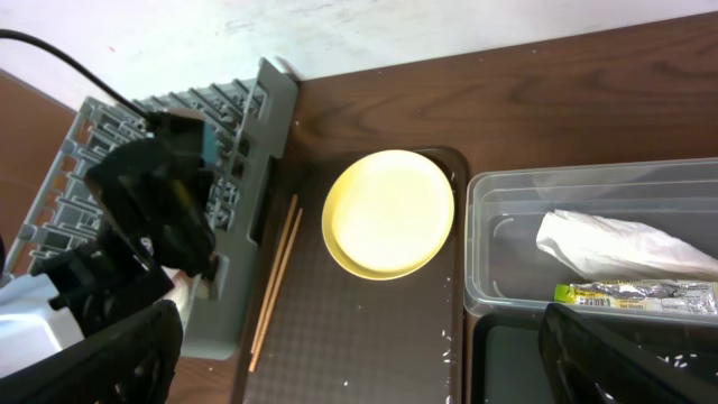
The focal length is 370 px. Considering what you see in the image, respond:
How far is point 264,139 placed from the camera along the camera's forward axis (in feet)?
1.939

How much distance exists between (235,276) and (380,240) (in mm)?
217

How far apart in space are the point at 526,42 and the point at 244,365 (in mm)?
616

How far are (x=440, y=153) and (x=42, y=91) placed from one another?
3.169 ft

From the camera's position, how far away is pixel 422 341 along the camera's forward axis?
0.426 metres

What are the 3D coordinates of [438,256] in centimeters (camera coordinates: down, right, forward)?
(7.1, 10.3, 45.9)

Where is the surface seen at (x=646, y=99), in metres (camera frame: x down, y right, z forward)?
(-0.123, 0.353, 0.436)

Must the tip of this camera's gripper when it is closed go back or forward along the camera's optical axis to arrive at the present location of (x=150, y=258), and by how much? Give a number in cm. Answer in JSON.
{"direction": "forward", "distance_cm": 22.7}

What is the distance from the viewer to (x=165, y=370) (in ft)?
0.292

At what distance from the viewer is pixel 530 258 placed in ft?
1.362

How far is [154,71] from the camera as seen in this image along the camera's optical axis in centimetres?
72.4

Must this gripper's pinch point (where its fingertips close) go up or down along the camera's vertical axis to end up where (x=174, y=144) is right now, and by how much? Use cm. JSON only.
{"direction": "up", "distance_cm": 9.2}

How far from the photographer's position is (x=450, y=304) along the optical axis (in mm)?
431

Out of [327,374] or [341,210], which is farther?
[341,210]

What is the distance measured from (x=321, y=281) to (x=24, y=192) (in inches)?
32.07

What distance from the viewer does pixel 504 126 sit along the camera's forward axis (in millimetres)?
495

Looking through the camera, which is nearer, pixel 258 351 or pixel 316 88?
pixel 258 351

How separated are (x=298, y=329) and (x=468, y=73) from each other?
446 millimetres

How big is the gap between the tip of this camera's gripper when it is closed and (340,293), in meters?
0.406

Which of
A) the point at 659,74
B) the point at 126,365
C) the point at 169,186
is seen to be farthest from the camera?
the point at 659,74

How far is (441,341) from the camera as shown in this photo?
41.9 centimetres

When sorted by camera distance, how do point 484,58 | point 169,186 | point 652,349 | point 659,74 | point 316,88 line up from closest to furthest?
point 169,186, point 652,349, point 659,74, point 484,58, point 316,88

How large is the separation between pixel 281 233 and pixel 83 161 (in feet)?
1.768

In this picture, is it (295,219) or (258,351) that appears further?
(295,219)

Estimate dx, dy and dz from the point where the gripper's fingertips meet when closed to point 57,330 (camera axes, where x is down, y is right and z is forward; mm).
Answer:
(64, -228, 180)

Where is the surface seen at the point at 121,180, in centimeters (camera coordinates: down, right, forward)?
(-1.6, -18.6, 28.7)

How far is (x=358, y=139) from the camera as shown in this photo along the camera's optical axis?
1.908 ft
